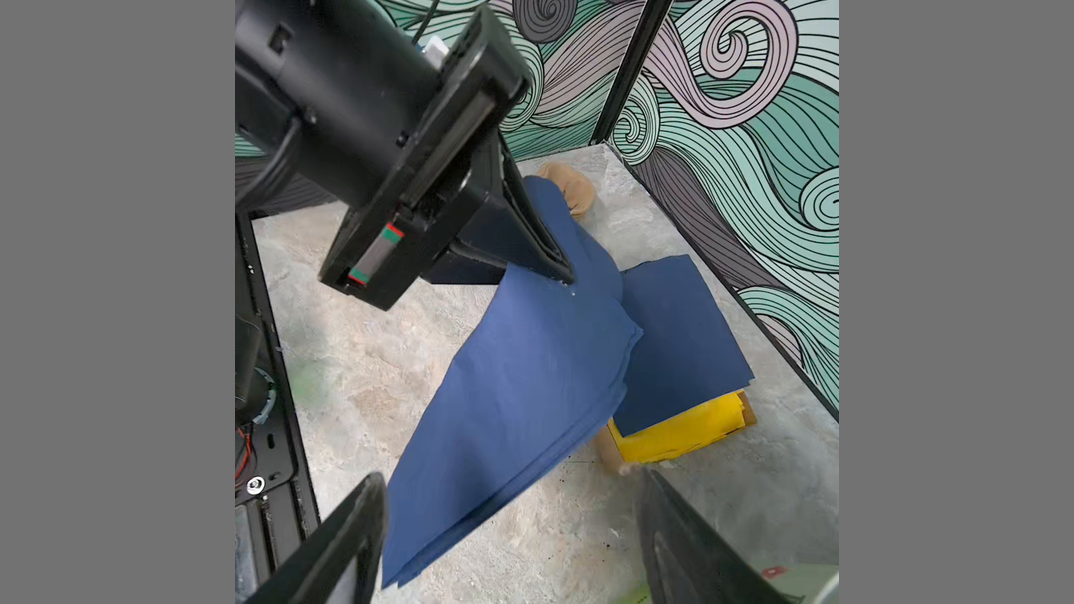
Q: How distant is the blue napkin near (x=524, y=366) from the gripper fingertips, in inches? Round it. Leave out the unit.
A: 2
